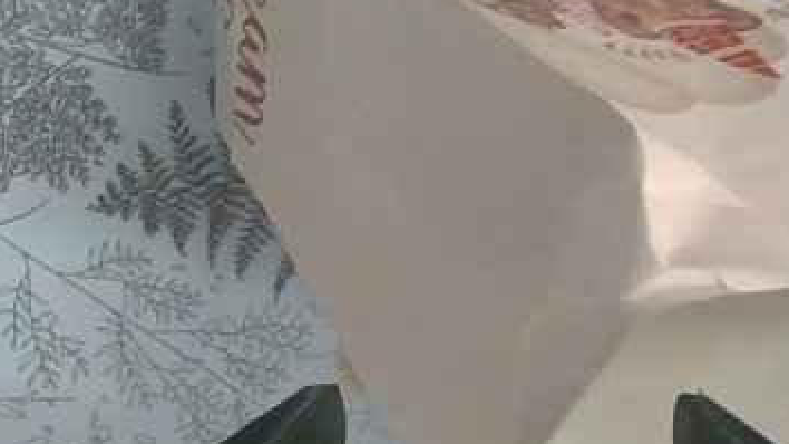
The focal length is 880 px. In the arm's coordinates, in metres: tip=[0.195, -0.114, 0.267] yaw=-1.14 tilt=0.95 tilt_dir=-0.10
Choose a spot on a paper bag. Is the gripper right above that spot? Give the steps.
Paper bag: pixel (591, 157)
Going straight down, the gripper lands at: (151, 297)
Offset right in the image: about 0.016 m
Offset up in the image: about 0.043 m
Image right, in the arm's axes = (cos(yaw), sin(yaw)) = (cos(-1.14), sin(-1.14)) = (0.418, -0.909)
Image up, in the arm's axes = (-sin(yaw), cos(yaw)) = (0.909, 0.418)
Move = offset right * image right + offset up * image up = 0.016 * (0.418, -0.909) + 0.043 * (0.909, 0.418) = (0.046, 0.003) m
New position = tip + move = (0.195, -0.114) + (0.046, 0.003) = (0.241, -0.111) m
Distance to move = sqrt(0.046^2 + 0.003^2) = 0.046 m
Lined up (within 0.02 m)? 0.046 >= 0.02, so no
